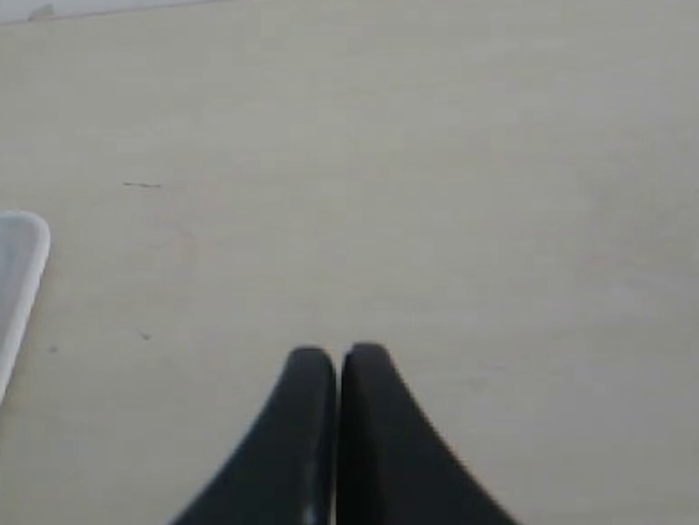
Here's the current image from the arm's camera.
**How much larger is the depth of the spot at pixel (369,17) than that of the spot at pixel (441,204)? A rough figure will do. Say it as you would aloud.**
Seventeen centimetres

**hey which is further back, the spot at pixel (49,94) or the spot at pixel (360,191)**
The spot at pixel (49,94)

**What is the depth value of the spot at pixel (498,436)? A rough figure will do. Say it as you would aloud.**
Thirty-three centimetres

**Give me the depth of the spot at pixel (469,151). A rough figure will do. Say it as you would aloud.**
Forty-six centimetres

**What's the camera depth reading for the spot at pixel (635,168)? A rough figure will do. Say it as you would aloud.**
Forty-four centimetres

